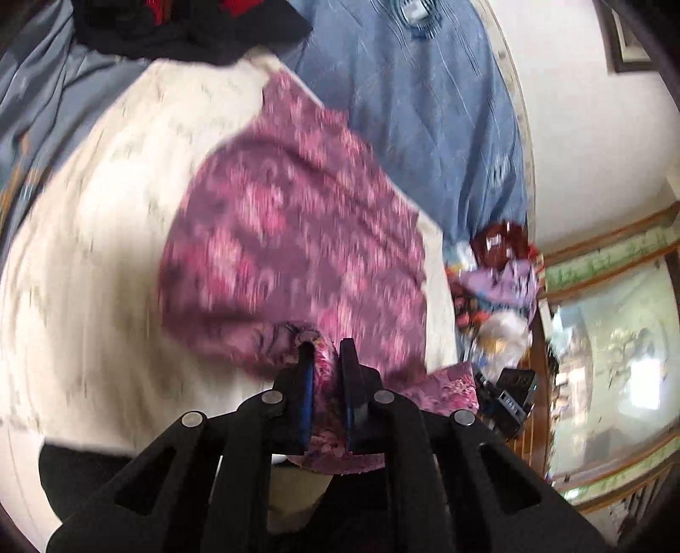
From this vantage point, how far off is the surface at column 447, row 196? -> 59.9 cm
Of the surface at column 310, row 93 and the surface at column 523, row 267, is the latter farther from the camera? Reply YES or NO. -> YES
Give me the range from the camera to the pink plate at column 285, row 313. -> pink plate not found
